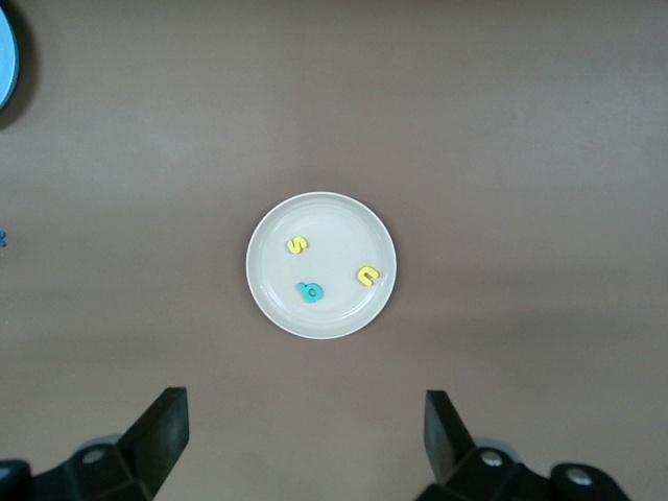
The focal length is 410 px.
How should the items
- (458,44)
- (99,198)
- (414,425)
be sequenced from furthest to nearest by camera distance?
(414,425) > (99,198) > (458,44)

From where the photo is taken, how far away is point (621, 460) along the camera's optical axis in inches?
23.29

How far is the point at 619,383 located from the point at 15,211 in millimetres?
888

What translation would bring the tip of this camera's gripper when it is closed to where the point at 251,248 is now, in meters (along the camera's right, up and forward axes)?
(-0.102, 0.064, 0.369)

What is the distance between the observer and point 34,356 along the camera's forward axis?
587mm

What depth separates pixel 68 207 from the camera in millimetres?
553

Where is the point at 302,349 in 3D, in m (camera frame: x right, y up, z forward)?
(-0.049, -0.139, 0.577)

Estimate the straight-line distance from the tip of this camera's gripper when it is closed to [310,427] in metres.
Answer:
0.476

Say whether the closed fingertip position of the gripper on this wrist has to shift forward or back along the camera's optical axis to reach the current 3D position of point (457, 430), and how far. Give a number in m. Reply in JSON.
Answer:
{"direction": "back", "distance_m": 0.046}

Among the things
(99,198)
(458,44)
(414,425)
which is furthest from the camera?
(414,425)

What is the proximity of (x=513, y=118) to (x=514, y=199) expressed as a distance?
0.106 metres

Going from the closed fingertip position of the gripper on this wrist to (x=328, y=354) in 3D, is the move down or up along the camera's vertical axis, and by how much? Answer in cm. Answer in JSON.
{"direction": "down", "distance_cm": 8.6}

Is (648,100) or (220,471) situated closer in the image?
(648,100)

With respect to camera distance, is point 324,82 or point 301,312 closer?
point 324,82

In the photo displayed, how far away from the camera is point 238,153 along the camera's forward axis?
0.538 metres

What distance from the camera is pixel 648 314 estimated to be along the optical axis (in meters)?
0.560

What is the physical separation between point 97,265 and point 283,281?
0.265 meters

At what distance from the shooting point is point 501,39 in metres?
0.511

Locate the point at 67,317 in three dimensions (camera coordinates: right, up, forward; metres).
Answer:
(-0.388, -0.095, 0.577)

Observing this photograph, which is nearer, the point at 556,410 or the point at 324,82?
the point at 324,82

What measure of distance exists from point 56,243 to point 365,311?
442 mm

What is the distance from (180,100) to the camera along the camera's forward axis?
0.529 m

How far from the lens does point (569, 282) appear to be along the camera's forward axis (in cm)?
55.5

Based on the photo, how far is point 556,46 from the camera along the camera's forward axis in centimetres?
51.1

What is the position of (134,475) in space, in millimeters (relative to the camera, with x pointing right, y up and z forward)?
(-56, -62, 111)

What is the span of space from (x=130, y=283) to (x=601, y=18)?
0.714 meters

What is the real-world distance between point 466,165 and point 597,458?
0.475 meters
